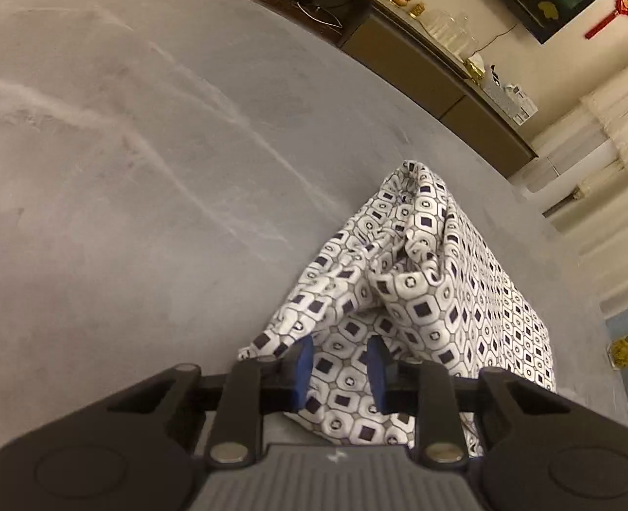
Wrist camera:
**Question:** Report the depth value at the spot at column 615, row 308. (in centimetres)
**Answer:** 139cm

**Question:** Give the depth of the spot at column 512, row 28 relative to the camera. (in centimetres)
**Answer:** 139cm

**Question:** From the camera's point of view, is the spot at column 425, row 40 more than 200cm away? Reply YES or NO.
**Answer:** NO

